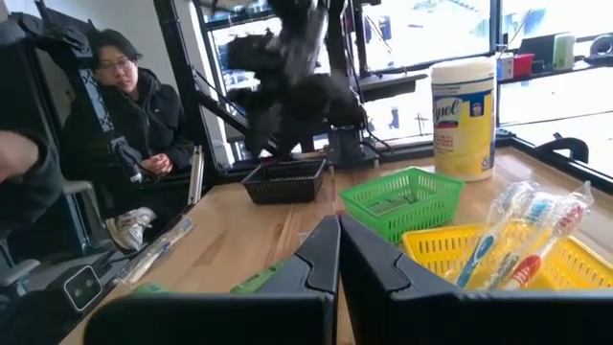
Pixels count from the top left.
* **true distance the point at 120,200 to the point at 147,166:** 0.20 m
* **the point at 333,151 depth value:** 0.78 m
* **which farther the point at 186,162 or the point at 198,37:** the point at 198,37
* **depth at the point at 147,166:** 1.43 m
